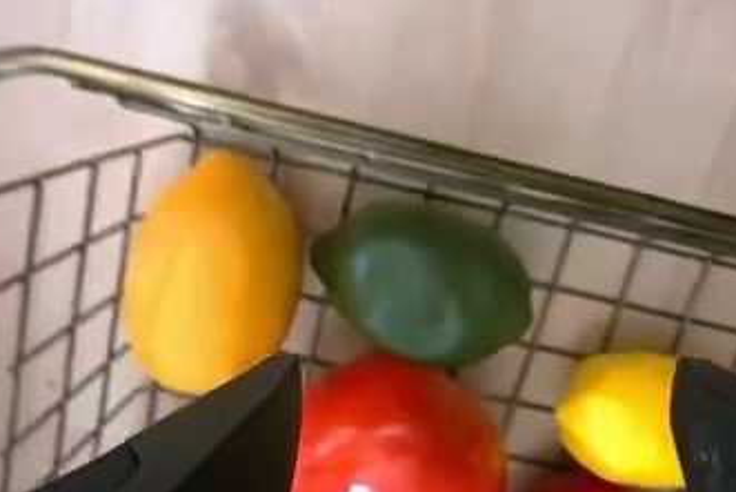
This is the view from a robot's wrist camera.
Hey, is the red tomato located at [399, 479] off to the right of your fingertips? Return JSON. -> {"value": false}
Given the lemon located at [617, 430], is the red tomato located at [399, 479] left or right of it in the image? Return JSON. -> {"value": "left"}
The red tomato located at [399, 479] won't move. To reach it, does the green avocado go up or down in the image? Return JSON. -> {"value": "down"}
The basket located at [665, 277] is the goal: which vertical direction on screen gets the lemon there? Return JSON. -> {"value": "up"}
